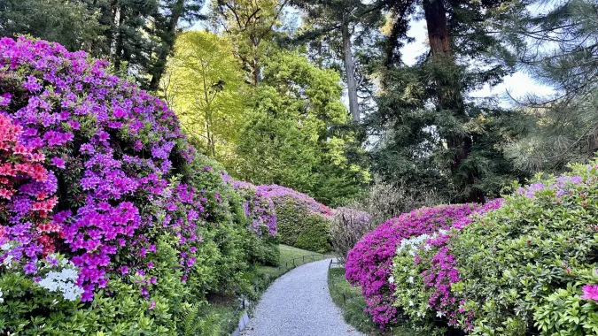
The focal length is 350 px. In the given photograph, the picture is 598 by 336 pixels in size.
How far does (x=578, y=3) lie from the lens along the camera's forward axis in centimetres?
493

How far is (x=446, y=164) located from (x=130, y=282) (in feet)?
23.8

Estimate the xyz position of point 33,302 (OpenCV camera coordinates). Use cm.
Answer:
(-152, 77, 200)

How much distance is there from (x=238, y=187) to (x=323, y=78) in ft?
41.6

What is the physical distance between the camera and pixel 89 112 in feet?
8.96

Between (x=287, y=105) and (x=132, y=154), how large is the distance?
52.9 ft

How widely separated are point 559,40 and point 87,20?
13.1m

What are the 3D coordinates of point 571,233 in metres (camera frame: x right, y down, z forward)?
(1.71, 0.41, 2.20)

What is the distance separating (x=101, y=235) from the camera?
241cm

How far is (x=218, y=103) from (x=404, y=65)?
11301mm

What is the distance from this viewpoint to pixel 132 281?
245 centimetres

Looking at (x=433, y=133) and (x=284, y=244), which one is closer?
(x=433, y=133)

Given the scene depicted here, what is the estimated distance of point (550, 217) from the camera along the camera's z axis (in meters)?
2.45

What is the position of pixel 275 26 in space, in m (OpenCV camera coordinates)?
(-1.43, -8.44, 20.91)

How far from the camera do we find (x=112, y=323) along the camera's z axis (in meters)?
2.19

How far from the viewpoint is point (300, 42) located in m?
10.9

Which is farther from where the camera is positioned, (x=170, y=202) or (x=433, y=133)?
(x=433, y=133)

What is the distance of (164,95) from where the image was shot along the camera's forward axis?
60.1ft

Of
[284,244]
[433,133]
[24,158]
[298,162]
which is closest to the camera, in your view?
[24,158]

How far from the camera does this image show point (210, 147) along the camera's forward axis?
1820 centimetres

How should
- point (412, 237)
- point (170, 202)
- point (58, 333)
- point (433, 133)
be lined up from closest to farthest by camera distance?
point (58, 333), point (170, 202), point (412, 237), point (433, 133)

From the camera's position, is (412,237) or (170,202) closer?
(170,202)

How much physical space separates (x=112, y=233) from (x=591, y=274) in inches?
114
